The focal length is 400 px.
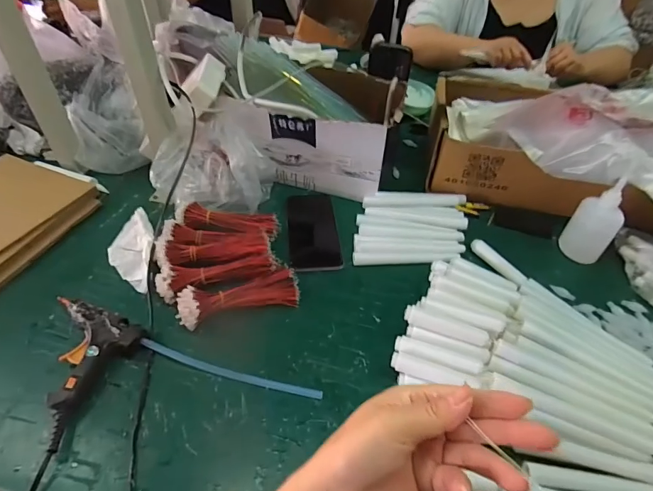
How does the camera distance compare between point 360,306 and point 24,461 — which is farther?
point 360,306

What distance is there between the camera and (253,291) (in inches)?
19.24

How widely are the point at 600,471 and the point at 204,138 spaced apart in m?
0.63

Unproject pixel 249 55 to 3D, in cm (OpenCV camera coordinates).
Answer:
(-12.8, -31.5, 65.9)

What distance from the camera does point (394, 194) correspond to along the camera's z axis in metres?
0.64

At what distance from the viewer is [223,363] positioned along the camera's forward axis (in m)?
0.44

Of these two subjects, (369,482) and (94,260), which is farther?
(94,260)

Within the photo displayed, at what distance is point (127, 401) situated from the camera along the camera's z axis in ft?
1.34

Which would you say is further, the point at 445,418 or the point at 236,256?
the point at 236,256

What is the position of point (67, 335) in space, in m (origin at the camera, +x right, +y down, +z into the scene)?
(-0.297, 0.103, 0.458)

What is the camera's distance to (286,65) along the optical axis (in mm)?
676

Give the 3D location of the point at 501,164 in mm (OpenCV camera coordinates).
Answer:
(259, -120, 588)

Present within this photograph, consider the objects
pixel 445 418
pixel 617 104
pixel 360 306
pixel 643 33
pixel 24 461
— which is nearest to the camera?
pixel 445 418

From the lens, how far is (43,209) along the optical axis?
1.963ft

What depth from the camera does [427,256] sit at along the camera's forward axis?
1.818 ft

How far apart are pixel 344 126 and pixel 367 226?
5.79 inches

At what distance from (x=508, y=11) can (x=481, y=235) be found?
2.511 ft

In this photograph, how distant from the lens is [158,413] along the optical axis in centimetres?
40.0

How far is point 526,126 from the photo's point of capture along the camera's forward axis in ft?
1.89

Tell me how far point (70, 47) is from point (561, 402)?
967 millimetres

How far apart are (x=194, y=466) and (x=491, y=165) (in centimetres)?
53.9

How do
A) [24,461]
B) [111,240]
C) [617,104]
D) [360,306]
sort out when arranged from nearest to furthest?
[24,461] → [360,306] → [111,240] → [617,104]

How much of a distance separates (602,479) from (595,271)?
282mm
